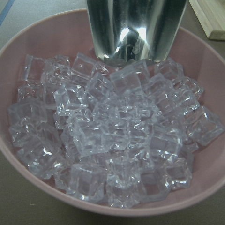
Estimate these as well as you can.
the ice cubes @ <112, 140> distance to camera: 18cm
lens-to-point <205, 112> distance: 20cm
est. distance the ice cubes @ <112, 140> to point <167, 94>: 7cm
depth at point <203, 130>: 19cm
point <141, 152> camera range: 18cm
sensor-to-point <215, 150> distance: 18cm
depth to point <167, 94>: 22cm
